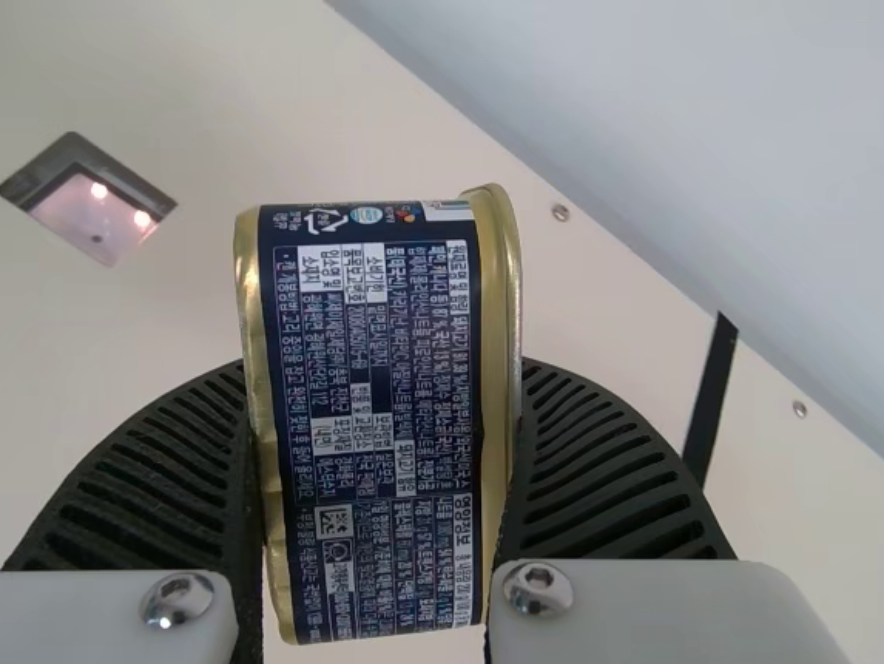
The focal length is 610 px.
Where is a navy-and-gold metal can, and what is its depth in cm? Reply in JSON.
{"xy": [375, 510], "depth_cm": 10.5}
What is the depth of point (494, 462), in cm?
10.6
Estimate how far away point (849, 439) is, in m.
0.51
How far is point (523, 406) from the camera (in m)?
0.11
